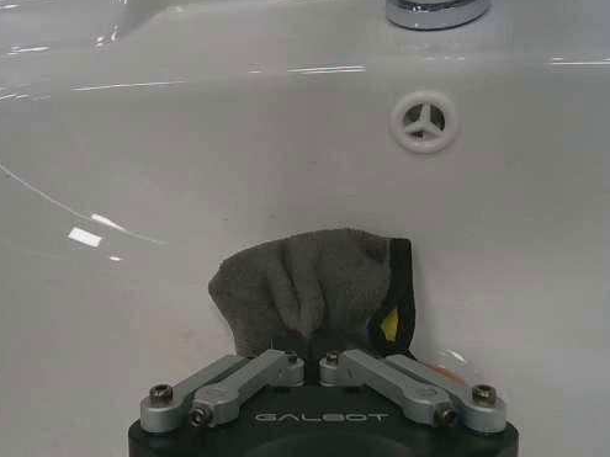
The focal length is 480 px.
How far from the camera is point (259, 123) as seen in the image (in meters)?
0.238

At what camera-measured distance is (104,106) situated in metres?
0.252

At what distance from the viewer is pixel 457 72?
0.677 feet

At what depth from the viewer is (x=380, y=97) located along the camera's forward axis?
21.8cm

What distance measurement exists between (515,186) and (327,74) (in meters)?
0.100

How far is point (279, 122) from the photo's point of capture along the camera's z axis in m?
0.235

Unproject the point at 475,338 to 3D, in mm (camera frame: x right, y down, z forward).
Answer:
(84, 54, 239)

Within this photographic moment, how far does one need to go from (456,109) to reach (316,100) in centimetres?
6.3

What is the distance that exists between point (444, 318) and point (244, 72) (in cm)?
15.8

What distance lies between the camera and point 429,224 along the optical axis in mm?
237

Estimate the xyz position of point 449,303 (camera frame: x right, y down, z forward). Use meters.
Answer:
(0.072, 0.038, 0.245)

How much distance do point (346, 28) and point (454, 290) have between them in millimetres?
140

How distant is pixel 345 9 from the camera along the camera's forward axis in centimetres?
24.5

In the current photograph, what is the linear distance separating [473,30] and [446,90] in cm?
3.2

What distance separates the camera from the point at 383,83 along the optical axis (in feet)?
0.708

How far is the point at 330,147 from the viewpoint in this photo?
23.4 cm

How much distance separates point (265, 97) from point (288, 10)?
62 mm

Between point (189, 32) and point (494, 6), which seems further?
point (189, 32)

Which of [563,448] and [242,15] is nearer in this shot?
[563,448]

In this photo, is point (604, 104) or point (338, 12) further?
point (338, 12)

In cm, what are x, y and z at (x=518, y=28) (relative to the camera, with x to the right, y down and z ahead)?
(9.2, -8.6, 21.0)
